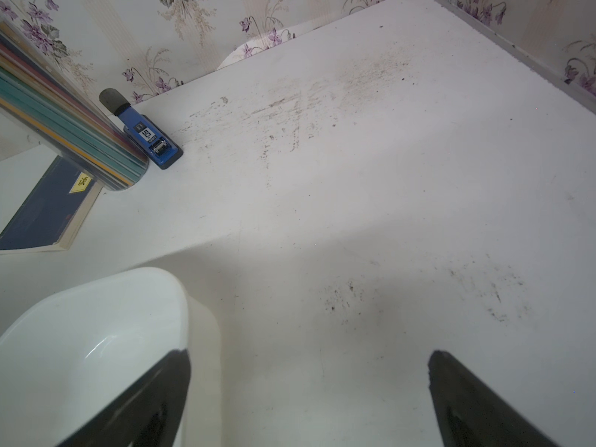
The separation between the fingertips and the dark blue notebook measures 41.6cm.
